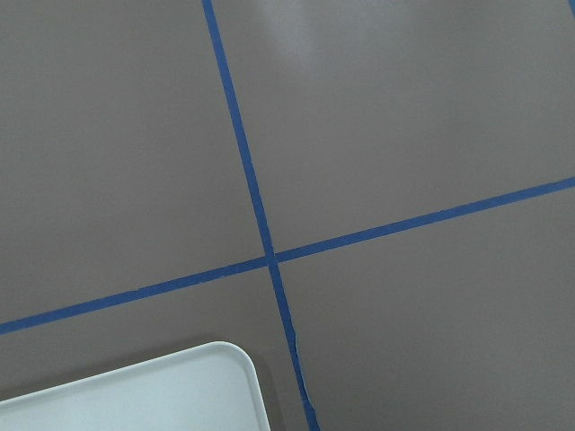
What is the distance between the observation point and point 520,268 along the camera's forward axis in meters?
0.42

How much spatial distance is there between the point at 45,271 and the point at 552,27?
589mm

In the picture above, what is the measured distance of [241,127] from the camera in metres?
0.43

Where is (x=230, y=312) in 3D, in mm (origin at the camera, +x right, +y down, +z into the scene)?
(-55, 90, 401)

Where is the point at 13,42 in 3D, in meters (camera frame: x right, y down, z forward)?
(-0.288, -0.184, 0.435)

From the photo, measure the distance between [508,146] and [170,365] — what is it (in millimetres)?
403

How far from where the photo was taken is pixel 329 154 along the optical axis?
42.8 centimetres

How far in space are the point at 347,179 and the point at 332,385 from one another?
0.659 ft

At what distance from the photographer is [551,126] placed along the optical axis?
44.0 centimetres

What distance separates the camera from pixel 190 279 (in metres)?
0.41

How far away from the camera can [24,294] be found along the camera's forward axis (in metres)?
0.40

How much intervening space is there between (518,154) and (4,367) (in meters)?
0.55

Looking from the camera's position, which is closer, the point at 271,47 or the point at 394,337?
the point at 394,337

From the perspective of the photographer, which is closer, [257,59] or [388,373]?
[388,373]

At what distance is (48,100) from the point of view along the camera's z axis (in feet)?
1.40

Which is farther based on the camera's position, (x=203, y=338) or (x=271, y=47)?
(x=271, y=47)

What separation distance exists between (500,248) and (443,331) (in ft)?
0.34

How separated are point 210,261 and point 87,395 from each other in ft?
0.54

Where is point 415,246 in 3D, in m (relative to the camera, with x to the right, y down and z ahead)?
(0.127, 0.028, 0.417)

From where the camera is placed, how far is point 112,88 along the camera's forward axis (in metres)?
0.43

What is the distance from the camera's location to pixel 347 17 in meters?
0.45
